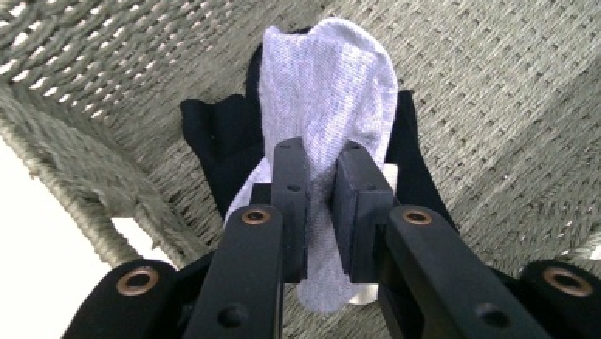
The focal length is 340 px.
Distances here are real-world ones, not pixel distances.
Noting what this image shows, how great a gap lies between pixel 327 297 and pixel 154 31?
0.188m

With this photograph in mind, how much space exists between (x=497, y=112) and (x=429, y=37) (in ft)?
0.242

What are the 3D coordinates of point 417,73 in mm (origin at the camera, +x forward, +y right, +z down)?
(248, 86, -71)

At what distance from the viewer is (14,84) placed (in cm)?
16.1

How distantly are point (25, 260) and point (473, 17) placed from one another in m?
0.375

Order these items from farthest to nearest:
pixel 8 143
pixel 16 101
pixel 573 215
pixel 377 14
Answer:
pixel 377 14 → pixel 573 215 → pixel 16 101 → pixel 8 143

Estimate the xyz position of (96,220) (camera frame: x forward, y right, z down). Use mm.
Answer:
(128, -79, 20)

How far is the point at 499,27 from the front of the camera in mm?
253

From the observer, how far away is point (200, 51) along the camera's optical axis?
0.255 metres

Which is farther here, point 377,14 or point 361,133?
point 377,14

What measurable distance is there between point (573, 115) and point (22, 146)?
0.326 meters

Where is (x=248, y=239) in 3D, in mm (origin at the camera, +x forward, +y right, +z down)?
(69, -11, 14)

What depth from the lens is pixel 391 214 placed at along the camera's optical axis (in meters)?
0.078

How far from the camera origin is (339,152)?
0.363 feet

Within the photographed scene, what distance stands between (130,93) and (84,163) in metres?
0.090

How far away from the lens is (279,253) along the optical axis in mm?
66

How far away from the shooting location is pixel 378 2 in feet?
0.844

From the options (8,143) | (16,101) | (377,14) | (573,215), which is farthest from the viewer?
(377,14)

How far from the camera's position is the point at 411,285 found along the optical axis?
0.212ft

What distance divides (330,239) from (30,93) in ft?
0.557

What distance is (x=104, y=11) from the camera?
0.566 feet

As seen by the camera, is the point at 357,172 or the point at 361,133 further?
the point at 361,133

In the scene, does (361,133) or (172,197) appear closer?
(361,133)
